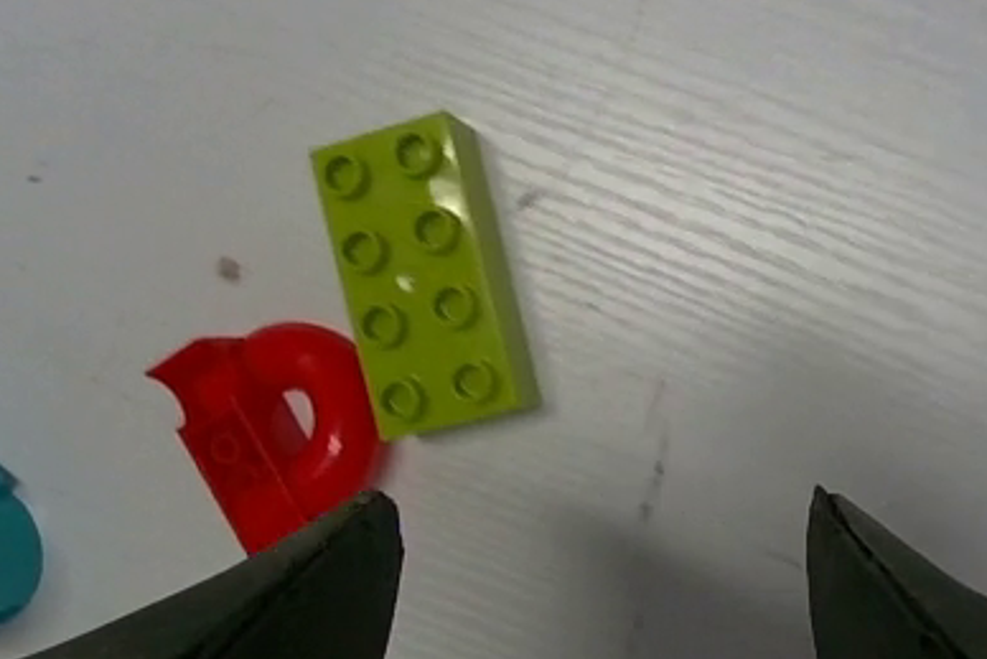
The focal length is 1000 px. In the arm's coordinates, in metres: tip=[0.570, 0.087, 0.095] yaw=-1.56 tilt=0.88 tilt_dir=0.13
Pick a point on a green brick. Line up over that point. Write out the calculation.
Green brick: pixel (408, 209)
Where the gripper would land: (662, 475)
Error right in the image ~ -0.049 m
Error up in the image ~ 0.056 m
Image right, in the arm's axes = (cos(yaw), sin(yaw)) = (cos(-1.56), sin(-1.56)) = (0.011, -1.000)
Image up, in the arm's axes = (-sin(yaw), cos(yaw)) = (1.000, 0.011)
Move = error right * image right + error up * image up = -0.049 * (0.011, -1.000) + 0.056 * (1.000, 0.011) = (0.055, 0.050) m
Goal = tip + move = (0.570, 0.087) + (0.055, 0.050) = (0.625, 0.137) m
Length of the move = sqrt(0.055**2 + 0.050**2) = 0.074 m
Lined up before moving (within 0.02 m)? 0.074 >= 0.02, so no
